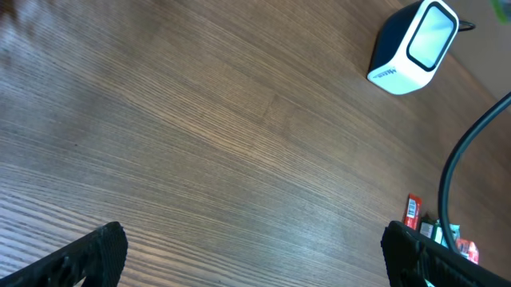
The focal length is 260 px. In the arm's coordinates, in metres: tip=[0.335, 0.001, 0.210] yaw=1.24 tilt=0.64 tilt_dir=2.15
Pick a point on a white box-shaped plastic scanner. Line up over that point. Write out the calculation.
White box-shaped plastic scanner: pixel (419, 30)
Spot straight below the gripper: (174, 177)
Offset right in the image ≈ 0.325 m
Offset up in the image ≈ 0.209 m
Image right, in the arm's axes = (cos(yaw), sin(yaw)) = (cos(1.24), sin(1.24)) = (0.325, 0.946)
Image up, in the arm's axes = (-sin(yaw), cos(yaw)) = (-0.946, 0.325)
Move = offset right × image right + offset up × image up = 0.325 × (0.325, 0.946) + 0.209 × (-0.946, 0.325) = (-0.092, 0.375) m
New position = tip + move = (0.335, 0.001) + (-0.092, 0.375) = (0.243, 0.376) m
Distance to move = √((-0.092)² + 0.375²) = 0.386 m
Lined up to begin with (within 0.02 m)? 0.386 ≥ 0.02, so no
